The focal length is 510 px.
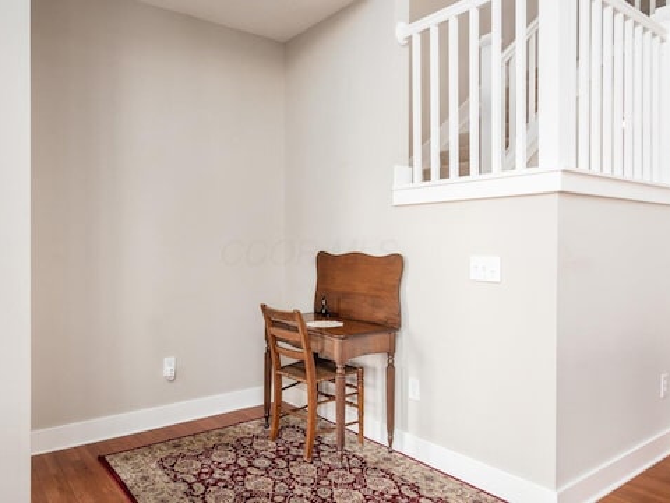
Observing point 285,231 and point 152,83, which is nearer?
point 152,83

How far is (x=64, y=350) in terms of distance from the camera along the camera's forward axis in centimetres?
284

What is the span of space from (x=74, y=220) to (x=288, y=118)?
5.49 ft

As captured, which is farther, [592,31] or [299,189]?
[299,189]

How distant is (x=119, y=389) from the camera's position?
3039mm

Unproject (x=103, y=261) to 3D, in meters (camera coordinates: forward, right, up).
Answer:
(2.97, -1.37, -0.06)

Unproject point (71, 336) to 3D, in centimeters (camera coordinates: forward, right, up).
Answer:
(286, -151, -48)

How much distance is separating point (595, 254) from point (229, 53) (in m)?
2.61

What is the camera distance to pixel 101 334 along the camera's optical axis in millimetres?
2968

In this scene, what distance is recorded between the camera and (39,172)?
2.74m

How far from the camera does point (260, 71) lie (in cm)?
369

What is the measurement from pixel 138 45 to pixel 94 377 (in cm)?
202

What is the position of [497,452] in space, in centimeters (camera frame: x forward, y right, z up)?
(241, 75, -92)

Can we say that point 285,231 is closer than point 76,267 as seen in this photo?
No

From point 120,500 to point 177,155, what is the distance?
2.01 m

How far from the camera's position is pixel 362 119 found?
3.15 m

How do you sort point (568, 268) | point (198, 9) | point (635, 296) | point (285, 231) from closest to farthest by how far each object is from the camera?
point (568, 268), point (635, 296), point (198, 9), point (285, 231)

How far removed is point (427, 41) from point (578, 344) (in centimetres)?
251

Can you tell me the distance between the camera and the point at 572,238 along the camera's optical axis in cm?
228

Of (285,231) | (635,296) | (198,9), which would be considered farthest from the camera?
(285,231)

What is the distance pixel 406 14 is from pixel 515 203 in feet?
4.50

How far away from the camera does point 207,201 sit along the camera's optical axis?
3.41 m

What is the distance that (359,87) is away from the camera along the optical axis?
3.17m
